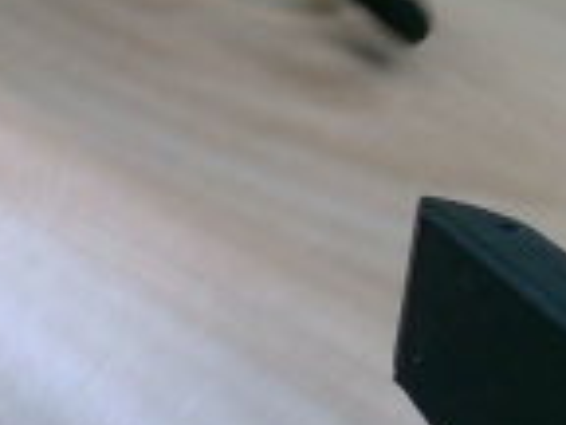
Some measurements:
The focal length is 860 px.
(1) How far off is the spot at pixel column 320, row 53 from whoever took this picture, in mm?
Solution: 217 mm
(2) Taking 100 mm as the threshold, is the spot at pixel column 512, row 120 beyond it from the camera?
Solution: yep
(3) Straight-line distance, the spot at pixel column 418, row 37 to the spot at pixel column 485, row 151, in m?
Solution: 0.032 m
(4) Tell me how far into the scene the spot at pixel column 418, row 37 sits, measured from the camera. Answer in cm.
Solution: 21.7 cm
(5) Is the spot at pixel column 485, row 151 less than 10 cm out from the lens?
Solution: nope
